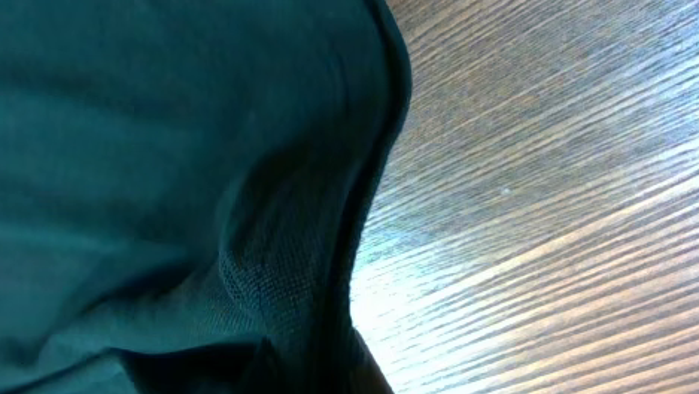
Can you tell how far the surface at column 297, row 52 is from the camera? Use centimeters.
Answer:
15.5
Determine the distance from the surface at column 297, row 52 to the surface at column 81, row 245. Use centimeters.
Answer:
13.2
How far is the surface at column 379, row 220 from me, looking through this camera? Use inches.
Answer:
7.2
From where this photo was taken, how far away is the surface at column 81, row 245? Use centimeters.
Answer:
20.6
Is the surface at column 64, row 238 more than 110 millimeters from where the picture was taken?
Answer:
Yes.
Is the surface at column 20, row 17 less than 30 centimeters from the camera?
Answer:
Yes.
